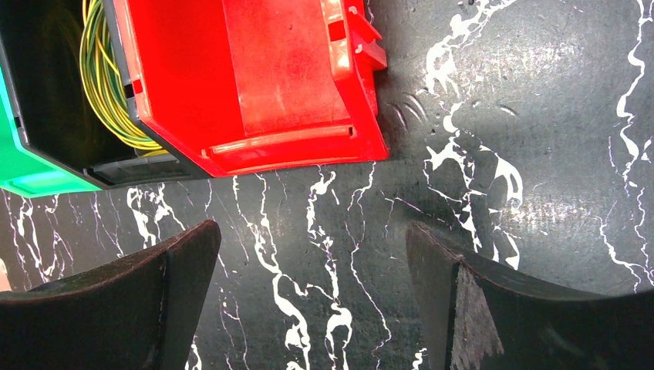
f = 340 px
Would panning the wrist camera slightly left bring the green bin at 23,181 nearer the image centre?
Yes

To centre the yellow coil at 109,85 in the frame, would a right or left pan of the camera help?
Left

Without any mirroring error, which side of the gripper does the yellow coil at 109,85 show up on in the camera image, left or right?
Left

